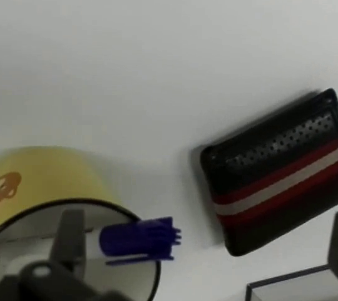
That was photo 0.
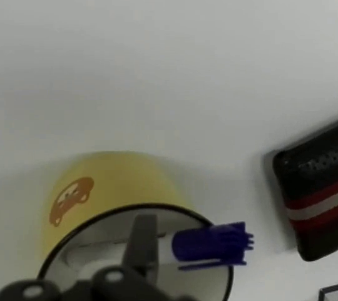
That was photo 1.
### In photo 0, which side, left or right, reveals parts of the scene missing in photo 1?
Right.

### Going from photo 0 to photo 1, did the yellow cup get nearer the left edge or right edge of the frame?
Right edge.

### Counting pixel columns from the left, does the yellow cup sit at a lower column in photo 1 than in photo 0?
No.

